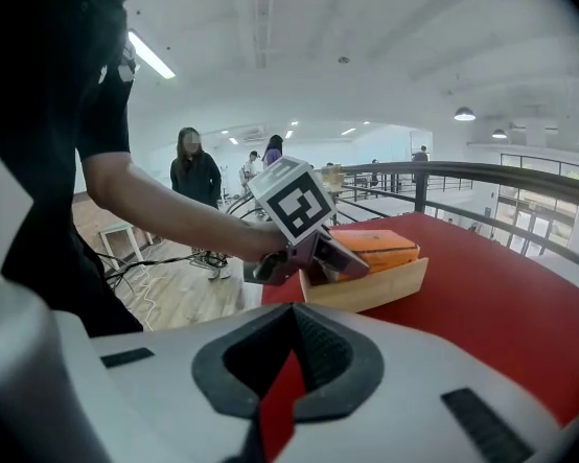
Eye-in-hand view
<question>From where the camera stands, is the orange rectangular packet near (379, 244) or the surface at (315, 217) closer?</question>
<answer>the surface at (315, 217)</answer>
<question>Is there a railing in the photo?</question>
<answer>Yes, there is.</answer>
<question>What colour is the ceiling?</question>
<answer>White.</answer>
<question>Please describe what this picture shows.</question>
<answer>A person's arm operates a hand-held gripper bearing a patterned cube beside a wooden box on a red surface, with other people standing in the bright, spacious interior behind.</answer>
